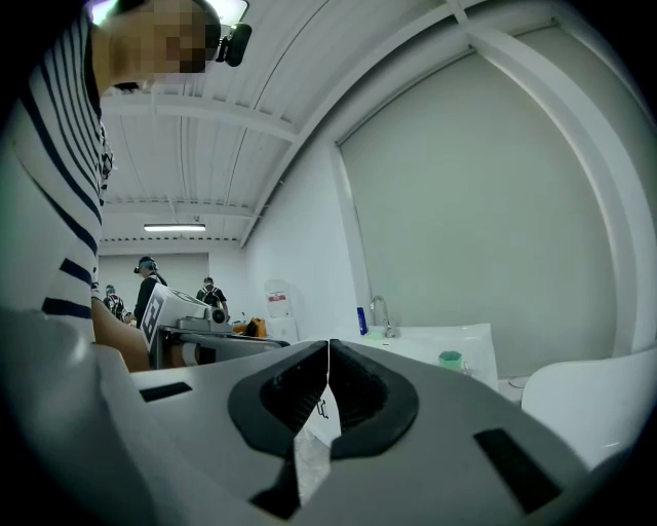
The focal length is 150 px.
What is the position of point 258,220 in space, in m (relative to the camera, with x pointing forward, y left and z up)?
(3.104, 1.533, 0.941)

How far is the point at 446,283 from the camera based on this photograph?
29.18 inches

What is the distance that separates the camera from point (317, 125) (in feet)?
4.506

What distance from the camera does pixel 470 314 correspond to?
2.062 feet

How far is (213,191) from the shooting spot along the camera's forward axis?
202.2 cm

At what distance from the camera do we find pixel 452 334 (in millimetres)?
587

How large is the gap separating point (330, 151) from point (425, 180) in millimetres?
927

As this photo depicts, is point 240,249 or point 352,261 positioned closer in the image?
point 352,261

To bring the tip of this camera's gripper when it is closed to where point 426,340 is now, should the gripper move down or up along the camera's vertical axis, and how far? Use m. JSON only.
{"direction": "down", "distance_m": 0.321}

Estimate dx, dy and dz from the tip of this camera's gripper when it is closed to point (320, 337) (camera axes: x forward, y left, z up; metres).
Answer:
(0.933, 0.054, -0.469)

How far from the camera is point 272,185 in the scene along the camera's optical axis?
2.011 m

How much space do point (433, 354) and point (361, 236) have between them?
3.022 ft

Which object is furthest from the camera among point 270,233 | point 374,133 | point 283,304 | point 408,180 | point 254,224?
point 254,224

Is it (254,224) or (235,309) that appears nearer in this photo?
(254,224)

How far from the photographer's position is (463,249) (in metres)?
0.668

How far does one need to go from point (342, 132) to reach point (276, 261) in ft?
6.001

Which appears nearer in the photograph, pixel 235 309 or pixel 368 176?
pixel 368 176

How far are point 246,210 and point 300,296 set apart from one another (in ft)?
6.974

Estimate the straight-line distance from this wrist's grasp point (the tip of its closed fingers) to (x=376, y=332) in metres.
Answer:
0.870

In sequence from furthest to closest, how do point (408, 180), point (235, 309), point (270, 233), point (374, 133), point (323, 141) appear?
point (235, 309)
point (270, 233)
point (323, 141)
point (374, 133)
point (408, 180)

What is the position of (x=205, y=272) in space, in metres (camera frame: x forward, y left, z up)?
(3.544, 3.340, -0.236)

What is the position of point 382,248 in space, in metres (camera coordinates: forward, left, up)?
(1.062, -0.375, 0.113)

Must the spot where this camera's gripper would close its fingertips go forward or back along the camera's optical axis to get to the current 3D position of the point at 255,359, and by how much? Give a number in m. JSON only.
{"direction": "back", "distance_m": 0.034}

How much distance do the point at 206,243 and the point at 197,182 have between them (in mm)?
2462

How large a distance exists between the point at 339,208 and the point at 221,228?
11.322 ft

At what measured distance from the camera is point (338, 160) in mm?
1302

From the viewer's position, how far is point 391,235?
1.003 m
